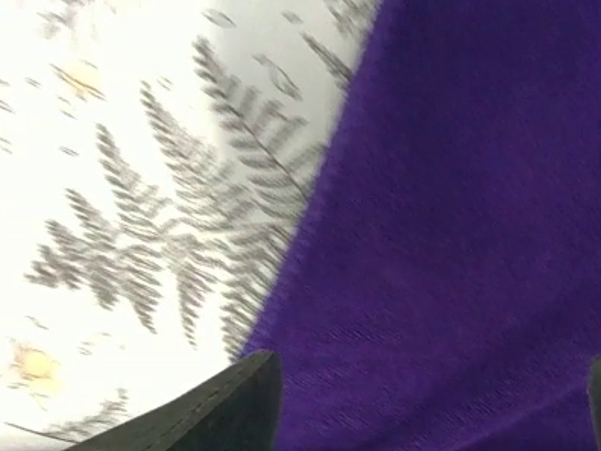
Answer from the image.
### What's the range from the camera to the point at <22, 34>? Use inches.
7.8

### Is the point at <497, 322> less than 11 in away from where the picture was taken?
Yes

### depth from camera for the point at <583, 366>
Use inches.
7.0

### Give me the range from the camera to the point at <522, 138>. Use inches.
6.7

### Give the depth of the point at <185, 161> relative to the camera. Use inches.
7.7

